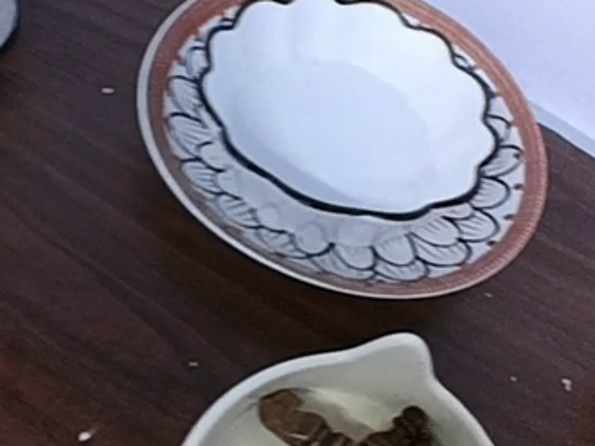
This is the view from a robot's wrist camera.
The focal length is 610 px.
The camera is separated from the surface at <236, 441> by 0.222 m.
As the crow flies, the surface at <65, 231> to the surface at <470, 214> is 0.194 m.
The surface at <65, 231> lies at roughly 0.262 m from the camera.
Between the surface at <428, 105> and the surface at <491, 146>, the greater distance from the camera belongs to the surface at <428, 105>.
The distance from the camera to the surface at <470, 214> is 0.296 m.
